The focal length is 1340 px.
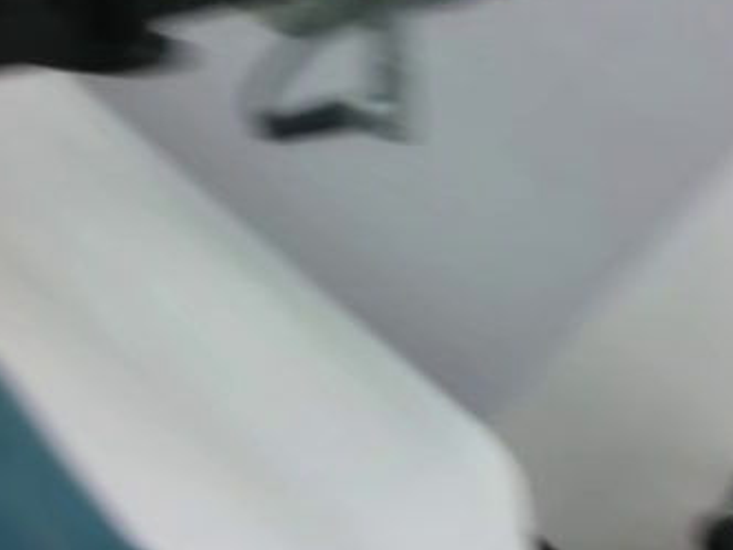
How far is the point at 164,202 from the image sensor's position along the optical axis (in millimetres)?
617

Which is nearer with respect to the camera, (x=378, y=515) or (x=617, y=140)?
(x=378, y=515)

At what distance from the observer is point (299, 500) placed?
465 mm

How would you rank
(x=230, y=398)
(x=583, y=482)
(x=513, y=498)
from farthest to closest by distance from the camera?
1. (x=583, y=482)
2. (x=513, y=498)
3. (x=230, y=398)

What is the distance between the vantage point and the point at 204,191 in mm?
715

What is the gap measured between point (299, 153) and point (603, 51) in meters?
0.162

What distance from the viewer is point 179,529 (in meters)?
0.390

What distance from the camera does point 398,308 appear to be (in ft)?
2.354

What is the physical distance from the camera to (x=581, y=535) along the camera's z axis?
9.164 feet

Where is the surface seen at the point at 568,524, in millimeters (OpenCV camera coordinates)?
(410, 509, 2788)

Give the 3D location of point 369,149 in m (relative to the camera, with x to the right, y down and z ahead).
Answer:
(0.002, -0.066, 0.699)

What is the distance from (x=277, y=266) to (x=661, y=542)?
2291 mm

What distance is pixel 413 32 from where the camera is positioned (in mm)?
684

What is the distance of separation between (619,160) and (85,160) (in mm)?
273

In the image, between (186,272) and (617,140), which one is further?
(617,140)

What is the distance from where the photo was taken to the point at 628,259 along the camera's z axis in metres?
0.704

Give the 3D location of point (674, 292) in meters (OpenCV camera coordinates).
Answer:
(0.584, 0.033, 2.609)

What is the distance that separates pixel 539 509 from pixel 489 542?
2254 mm

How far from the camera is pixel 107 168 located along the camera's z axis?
1.952 ft

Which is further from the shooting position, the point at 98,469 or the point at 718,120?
the point at 718,120

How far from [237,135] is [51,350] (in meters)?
0.304

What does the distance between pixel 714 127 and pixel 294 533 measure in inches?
13.81

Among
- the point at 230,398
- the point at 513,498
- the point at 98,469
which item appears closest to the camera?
the point at 98,469
